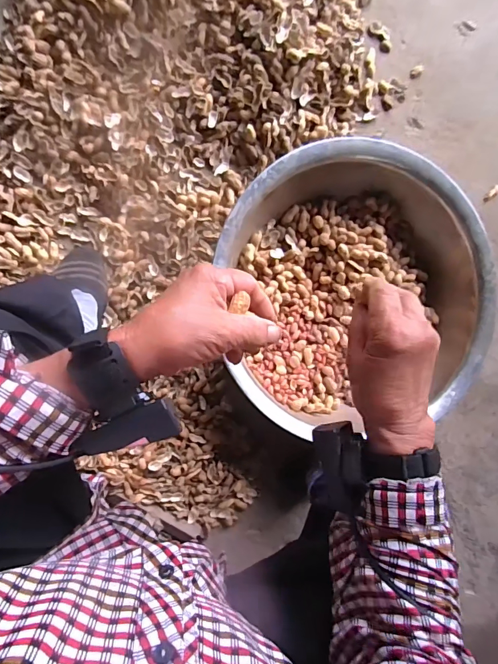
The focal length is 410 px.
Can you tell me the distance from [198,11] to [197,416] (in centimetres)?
63.5

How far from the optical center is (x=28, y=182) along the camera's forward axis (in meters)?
0.70

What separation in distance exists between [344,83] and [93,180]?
1.476 feet

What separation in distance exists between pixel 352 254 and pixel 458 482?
1.628 feet

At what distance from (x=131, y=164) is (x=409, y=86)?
20.61 inches

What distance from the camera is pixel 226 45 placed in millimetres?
734

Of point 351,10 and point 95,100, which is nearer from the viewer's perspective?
point 95,100

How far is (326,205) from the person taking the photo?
76.2 cm

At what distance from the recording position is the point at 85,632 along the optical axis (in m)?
0.21

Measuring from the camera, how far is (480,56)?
0.84 m

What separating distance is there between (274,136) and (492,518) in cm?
82.9

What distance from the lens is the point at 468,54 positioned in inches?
33.28

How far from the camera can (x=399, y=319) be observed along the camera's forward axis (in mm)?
318

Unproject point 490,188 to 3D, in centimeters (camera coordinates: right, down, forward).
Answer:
(45.7, -25.7, 84.4)

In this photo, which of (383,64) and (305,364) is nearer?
(305,364)

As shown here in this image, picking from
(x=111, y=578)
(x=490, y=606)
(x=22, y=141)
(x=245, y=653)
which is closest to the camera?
(x=245, y=653)

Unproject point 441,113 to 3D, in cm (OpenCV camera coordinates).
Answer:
(35.1, -38.3, 83.8)

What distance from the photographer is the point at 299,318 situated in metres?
0.71

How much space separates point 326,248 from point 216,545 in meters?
0.56

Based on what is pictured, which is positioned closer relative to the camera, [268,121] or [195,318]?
[195,318]

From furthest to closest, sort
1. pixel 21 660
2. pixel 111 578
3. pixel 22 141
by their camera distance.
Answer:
pixel 22 141, pixel 111 578, pixel 21 660

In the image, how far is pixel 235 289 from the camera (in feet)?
1.04

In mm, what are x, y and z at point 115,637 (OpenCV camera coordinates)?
(-79, 181, 215)
